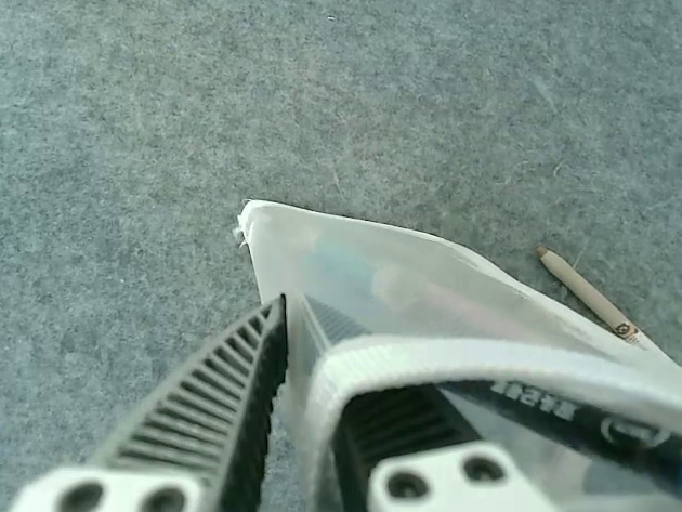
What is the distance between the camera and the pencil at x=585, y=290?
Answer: 0.29 m.
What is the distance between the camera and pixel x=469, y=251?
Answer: 0.29 m.
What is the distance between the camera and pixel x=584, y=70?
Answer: 0.31 m.
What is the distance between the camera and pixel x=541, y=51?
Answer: 0.31 m.
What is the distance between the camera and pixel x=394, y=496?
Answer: 0.07 m.
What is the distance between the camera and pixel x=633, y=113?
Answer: 0.31 m.
